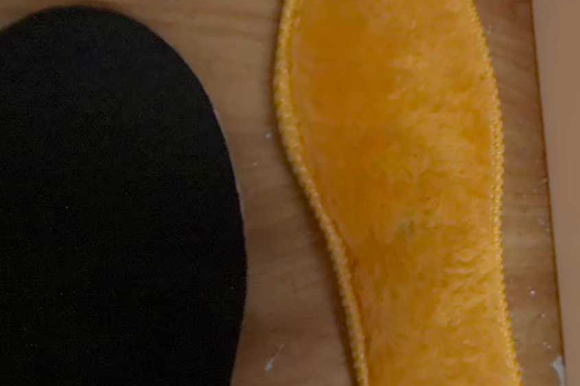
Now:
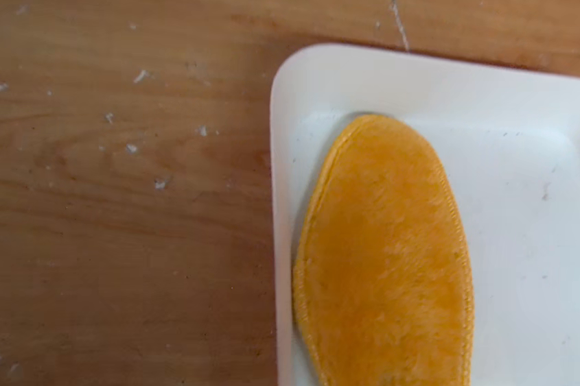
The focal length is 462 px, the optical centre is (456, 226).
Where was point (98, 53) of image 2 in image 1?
out of view
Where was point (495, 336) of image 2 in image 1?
out of view
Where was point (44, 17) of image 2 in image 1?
out of view
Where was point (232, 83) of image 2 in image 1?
out of view
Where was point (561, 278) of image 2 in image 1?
out of view
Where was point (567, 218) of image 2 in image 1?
out of view
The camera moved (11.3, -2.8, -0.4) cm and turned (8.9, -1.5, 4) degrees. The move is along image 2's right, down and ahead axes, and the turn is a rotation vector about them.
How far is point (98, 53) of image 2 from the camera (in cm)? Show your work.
In image 1: out of view, so can't triangulate
Depth by eye: about 19.3 cm
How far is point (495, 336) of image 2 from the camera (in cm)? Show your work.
In image 1: out of view, so can't triangulate
Depth by eye: about 22.6 cm
